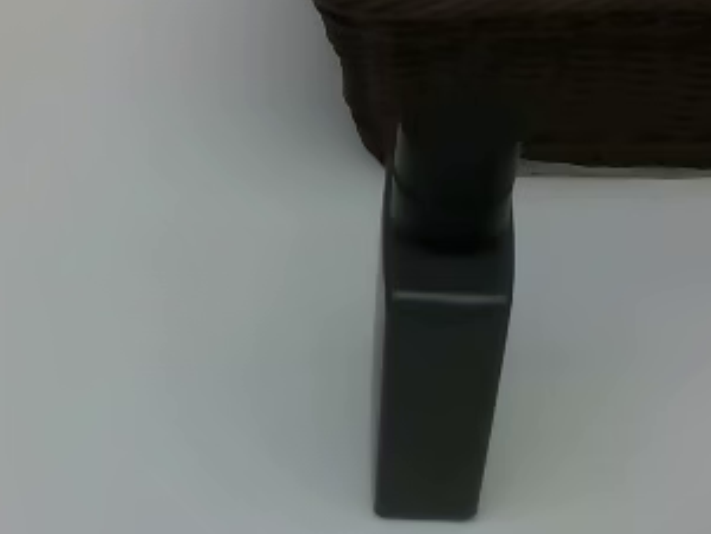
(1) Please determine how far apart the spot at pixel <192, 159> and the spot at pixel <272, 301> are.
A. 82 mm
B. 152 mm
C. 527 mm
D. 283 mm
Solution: A
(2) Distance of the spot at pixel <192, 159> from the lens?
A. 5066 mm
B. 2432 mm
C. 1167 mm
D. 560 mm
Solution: D
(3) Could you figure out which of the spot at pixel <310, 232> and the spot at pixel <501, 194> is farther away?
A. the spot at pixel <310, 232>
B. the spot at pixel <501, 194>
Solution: A
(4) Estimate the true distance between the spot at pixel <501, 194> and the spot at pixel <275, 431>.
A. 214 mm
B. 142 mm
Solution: B
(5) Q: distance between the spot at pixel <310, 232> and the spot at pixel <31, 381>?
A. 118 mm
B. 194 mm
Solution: A
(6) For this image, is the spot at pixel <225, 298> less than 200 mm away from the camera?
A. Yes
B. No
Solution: B
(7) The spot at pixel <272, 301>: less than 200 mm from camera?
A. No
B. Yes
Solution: A
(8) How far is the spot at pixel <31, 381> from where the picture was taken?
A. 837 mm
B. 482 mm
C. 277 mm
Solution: B
